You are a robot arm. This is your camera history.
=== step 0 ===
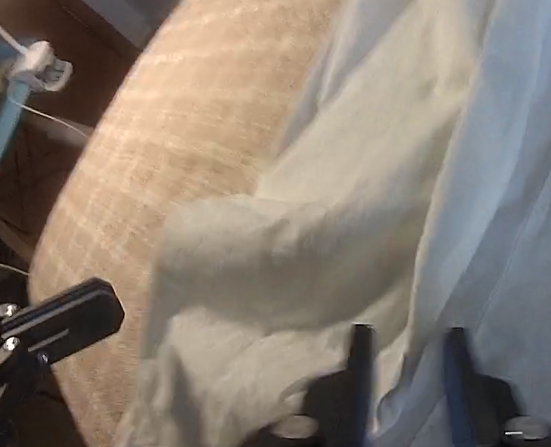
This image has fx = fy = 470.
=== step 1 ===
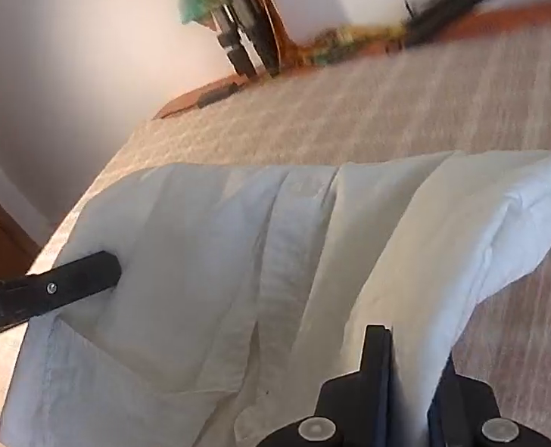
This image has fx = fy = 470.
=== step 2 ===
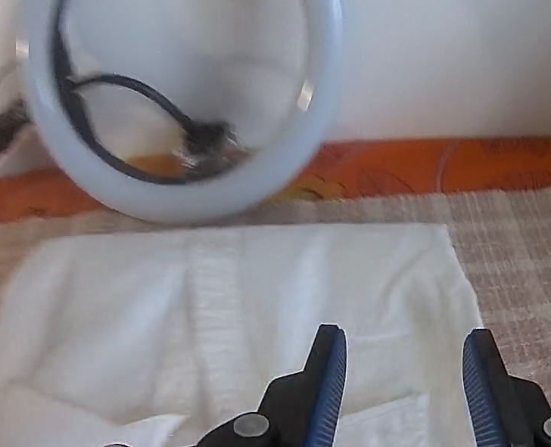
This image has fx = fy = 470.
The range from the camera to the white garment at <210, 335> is 239 millimeters.
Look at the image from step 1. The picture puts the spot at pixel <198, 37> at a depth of 643 millimeters.
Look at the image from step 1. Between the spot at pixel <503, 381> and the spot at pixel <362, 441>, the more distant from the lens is the spot at pixel <503, 381>.
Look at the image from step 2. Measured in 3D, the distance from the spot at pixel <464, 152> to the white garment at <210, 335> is 274 millimeters.
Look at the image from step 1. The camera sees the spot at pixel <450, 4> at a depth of 397 millimeters.
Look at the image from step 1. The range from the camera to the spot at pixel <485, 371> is 178 millimeters.
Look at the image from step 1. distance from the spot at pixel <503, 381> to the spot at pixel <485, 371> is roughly 11 millimeters
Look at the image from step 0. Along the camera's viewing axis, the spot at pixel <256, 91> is 252 millimeters out.
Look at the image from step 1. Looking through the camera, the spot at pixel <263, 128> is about 453 millimeters away.
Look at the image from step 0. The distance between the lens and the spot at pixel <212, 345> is 166 millimeters.
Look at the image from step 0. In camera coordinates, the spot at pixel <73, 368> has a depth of 280 millimeters.
